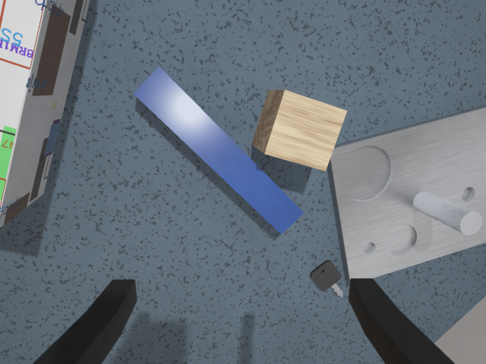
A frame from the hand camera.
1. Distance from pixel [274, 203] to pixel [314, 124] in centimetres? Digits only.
8.0
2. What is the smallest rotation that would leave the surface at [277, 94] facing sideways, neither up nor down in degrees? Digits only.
0
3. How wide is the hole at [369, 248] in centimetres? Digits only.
1.3
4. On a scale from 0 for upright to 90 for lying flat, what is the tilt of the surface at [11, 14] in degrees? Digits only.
90
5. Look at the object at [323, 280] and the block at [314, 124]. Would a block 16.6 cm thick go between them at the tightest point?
Nope.
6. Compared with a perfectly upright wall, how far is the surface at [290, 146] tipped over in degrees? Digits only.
90
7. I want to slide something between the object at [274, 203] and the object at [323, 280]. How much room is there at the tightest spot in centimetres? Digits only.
6.6
